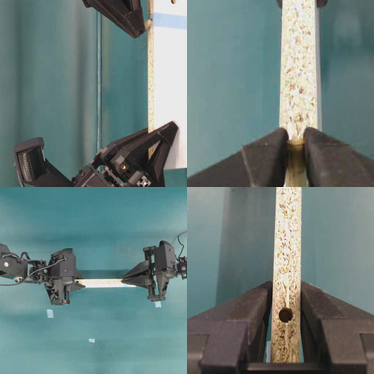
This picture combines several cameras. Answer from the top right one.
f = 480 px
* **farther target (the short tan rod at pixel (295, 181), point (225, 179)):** the short tan rod at pixel (295, 181)
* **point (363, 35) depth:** 11.5 inches
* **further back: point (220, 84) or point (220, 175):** point (220, 84)
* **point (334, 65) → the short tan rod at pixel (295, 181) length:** 5.1 inches
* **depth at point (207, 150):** 10.0 inches
